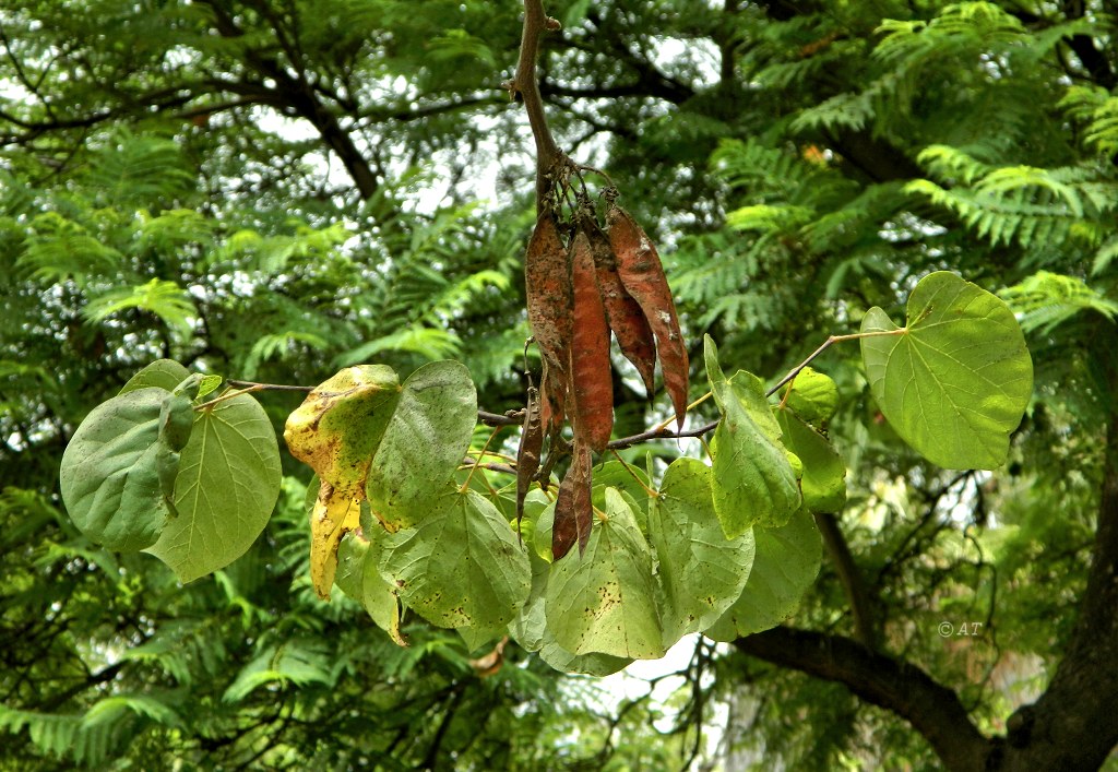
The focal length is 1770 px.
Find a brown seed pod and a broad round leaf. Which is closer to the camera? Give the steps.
Brown seed pod: pixel (591, 353), depth ≈ 69.8 cm
Broad round leaf: pixel (951, 371), depth ≈ 83.2 cm
Depths: 69.8 < 83.2
Closer to the camera: brown seed pod
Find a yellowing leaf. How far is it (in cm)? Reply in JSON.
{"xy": [340, 454], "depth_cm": 76.5}
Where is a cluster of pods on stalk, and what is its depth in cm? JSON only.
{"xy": [577, 344], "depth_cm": 70.0}
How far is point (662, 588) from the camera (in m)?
0.82
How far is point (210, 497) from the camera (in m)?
0.83
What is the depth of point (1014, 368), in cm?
82.2
